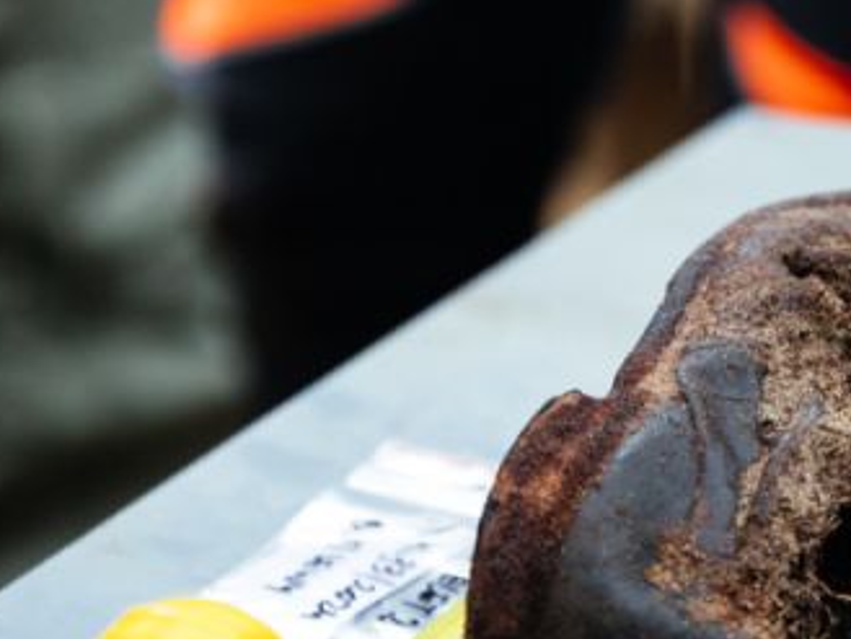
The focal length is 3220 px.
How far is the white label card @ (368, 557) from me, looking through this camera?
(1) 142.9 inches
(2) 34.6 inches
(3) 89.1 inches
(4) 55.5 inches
2

